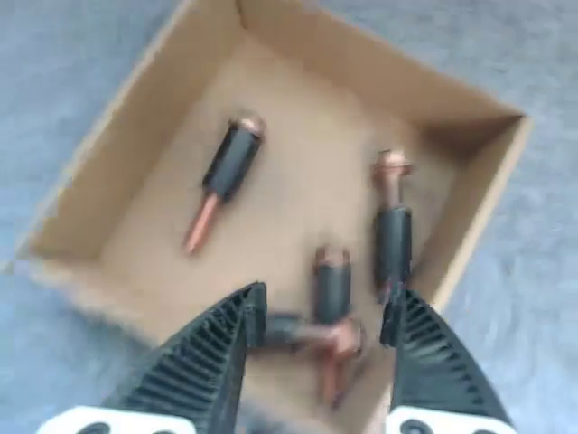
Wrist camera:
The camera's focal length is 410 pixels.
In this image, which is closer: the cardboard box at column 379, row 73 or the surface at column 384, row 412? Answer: The surface at column 384, row 412.
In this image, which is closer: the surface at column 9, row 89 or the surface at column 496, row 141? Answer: The surface at column 496, row 141.
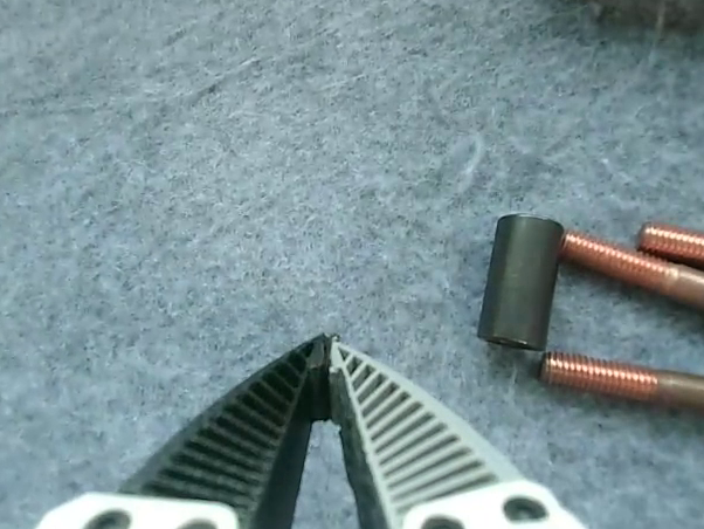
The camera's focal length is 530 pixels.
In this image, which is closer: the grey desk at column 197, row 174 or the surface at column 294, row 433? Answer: The surface at column 294, row 433.
